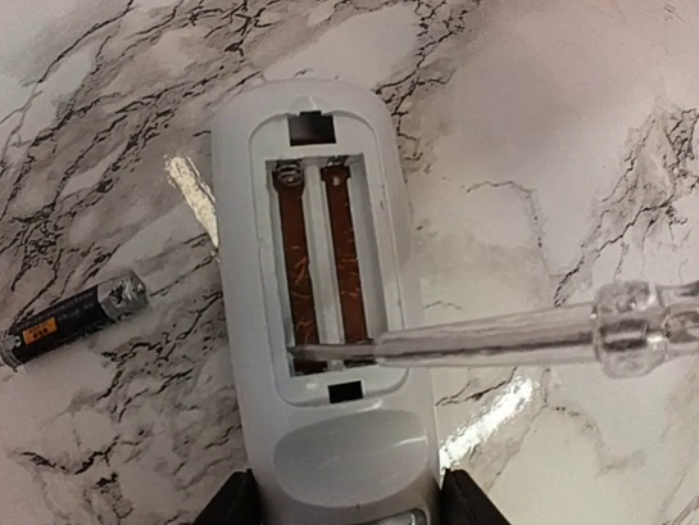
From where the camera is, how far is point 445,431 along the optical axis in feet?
0.353

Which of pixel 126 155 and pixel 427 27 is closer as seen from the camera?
pixel 126 155

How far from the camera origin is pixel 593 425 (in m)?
0.116

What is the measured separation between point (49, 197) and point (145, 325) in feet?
0.151

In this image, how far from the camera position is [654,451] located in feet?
0.391

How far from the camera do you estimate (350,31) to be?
121 millimetres

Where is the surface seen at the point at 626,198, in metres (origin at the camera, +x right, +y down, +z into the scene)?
(0.098, -0.023, 0.131)

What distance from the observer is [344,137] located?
9.4cm

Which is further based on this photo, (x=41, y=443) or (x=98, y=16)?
(x=98, y=16)

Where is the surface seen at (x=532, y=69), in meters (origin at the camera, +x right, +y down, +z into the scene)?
(0.064, -0.067, 0.132)

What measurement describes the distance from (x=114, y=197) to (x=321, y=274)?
0.196ft

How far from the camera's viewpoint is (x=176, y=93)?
0.109m

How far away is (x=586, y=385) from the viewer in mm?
117

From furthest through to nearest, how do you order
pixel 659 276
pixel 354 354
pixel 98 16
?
pixel 659 276 → pixel 98 16 → pixel 354 354

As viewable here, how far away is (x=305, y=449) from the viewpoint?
0.266 ft

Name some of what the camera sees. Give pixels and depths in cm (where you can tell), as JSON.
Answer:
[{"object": "thin clear stick", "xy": [593, 326]}, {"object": "white remote control", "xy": [325, 272], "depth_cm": 9.2}]

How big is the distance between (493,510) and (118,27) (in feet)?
0.528

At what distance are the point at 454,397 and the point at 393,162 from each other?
63 millimetres
